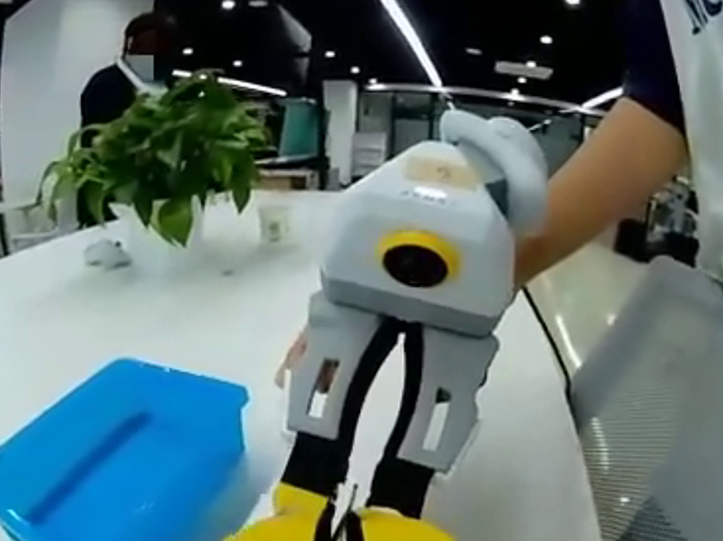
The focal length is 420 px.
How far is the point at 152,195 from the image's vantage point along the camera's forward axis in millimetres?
559

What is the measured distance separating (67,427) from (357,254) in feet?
0.783

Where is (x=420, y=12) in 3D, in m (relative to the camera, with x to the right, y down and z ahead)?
(0.683, -2.863, 3.921)

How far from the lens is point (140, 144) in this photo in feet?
1.753

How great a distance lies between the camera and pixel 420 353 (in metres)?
0.173

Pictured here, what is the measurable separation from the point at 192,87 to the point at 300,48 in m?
1.422

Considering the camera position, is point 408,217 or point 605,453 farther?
point 605,453

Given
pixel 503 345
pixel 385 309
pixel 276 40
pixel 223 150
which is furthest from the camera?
pixel 276 40

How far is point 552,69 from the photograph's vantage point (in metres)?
4.840

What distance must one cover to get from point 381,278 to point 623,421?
10.87 inches

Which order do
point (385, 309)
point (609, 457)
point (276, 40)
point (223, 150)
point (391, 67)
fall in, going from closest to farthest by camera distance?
1. point (385, 309)
2. point (609, 457)
3. point (223, 150)
4. point (276, 40)
5. point (391, 67)

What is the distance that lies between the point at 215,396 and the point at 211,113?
51.9cm

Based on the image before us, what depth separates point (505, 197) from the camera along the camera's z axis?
0.148m

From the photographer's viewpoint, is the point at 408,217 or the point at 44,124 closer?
the point at 408,217

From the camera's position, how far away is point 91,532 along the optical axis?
0.172 metres

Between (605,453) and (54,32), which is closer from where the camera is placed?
(605,453)

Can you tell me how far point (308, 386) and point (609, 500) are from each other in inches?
9.95

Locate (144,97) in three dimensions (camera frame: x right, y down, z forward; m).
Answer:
(-0.377, -0.323, 0.627)

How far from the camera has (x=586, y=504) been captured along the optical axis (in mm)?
221

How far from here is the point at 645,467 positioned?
0.751ft

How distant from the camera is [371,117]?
5.968 meters

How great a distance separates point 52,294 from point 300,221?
0.682m

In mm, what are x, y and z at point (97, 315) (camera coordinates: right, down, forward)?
(-357, 52, 480)
